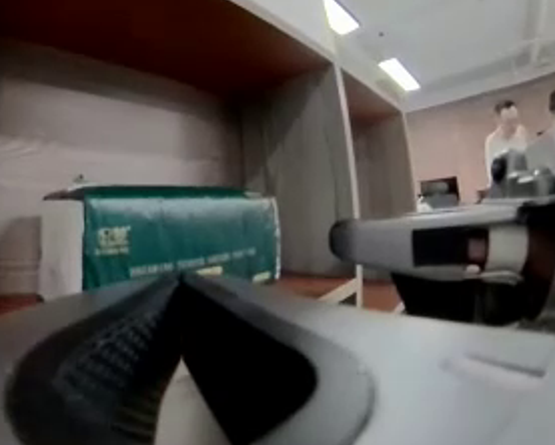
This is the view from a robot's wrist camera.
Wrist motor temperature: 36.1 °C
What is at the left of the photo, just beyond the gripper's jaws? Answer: It is a green box with white ends and pale lettering.
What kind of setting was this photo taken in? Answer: It was taken indoors, in a room with shelving and ceiling lights.
Tell me the distance between the camera and the point at (x=435, y=183). Answer: about 4.26 metres
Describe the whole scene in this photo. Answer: A robot's gripper is in the foreground, pointing towards a green and white box in a wooden shelving unit. Another piece of grey and black equipment juts in from the right. In the background, people can be seen in a room with bright ceiling lights.
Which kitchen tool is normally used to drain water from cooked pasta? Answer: A colander
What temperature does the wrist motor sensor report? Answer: The wrist motor is reported at 36.1 °C.
